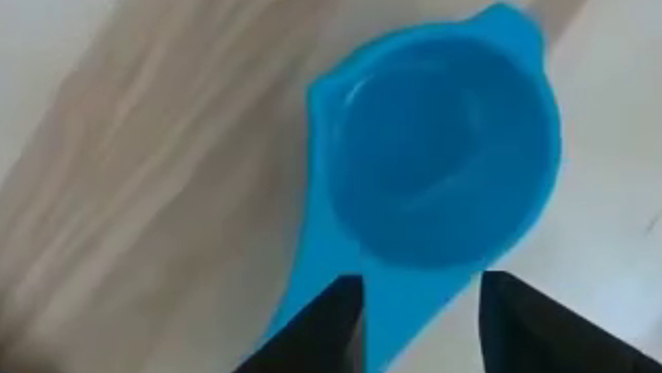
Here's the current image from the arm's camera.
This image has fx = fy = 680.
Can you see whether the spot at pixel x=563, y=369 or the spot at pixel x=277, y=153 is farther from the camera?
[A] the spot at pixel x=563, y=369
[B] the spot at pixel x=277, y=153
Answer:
B
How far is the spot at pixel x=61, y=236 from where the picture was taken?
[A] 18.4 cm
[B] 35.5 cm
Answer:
A
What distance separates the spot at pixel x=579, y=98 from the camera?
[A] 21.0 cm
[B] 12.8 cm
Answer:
A
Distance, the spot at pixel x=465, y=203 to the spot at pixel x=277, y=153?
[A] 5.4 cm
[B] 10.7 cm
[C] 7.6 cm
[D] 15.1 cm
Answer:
A
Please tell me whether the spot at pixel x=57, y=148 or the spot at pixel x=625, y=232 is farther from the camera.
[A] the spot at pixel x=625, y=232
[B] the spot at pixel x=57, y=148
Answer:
A
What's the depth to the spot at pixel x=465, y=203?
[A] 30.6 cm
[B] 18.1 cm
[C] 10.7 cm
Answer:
B
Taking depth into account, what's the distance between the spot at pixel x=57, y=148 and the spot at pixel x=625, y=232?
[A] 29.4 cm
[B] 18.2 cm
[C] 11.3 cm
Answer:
B
